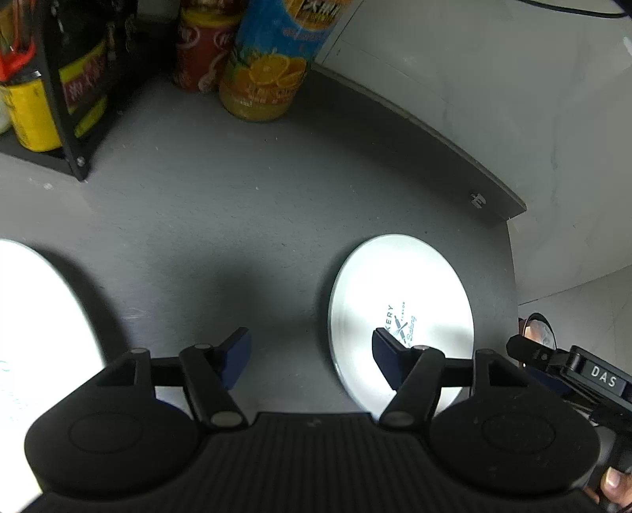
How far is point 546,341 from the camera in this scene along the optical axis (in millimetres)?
585

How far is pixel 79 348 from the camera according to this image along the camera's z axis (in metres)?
0.137

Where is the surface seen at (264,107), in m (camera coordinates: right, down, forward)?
(-0.046, -0.150, 0.254)

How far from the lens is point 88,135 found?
177 millimetres

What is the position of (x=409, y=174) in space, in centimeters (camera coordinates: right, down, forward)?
(12.3, -11.4, 35.1)

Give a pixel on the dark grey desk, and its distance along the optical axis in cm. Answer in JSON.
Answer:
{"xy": [237, 221], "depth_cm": 23.6}

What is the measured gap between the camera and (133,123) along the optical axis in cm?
22.0

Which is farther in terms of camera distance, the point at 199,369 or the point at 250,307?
the point at 250,307

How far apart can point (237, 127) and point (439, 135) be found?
9.95 inches

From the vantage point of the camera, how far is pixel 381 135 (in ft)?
1.127

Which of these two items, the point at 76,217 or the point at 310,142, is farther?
the point at 310,142

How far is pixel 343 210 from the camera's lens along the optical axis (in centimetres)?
28.6

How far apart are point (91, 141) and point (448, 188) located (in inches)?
17.17

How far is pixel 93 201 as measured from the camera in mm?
187

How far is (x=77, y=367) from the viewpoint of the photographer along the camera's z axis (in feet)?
0.443

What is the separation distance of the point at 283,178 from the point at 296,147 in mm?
46

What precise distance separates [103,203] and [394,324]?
273 mm
